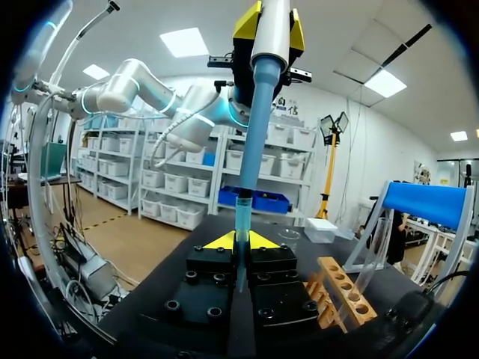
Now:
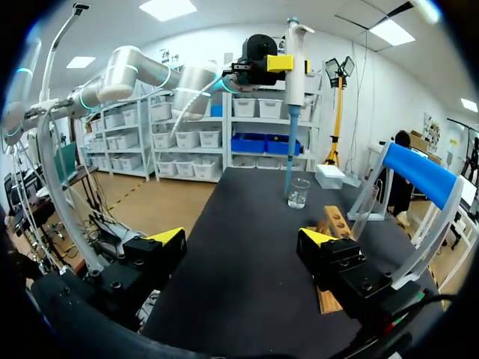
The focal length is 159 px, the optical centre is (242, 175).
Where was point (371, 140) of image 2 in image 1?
[362, 197]
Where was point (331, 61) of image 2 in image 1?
[326, 118]
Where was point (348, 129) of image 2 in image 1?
[338, 187]
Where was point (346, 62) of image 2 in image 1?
[341, 118]
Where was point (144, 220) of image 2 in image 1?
[116, 251]
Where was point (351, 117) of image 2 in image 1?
[342, 174]
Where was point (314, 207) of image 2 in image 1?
[304, 261]
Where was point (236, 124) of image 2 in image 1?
[226, 176]
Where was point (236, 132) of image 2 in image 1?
[226, 184]
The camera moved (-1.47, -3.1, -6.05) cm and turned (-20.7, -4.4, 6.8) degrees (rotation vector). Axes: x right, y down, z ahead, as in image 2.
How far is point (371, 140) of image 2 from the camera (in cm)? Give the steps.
In image 1: (362, 197)
Lens distortion: too large to triangulate
Estimated depth ≈ 205.2 cm
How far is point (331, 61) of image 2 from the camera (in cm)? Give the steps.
In image 1: (326, 118)
Lens distortion: too large to triangulate
Estimated depth ≈ 138.6 cm
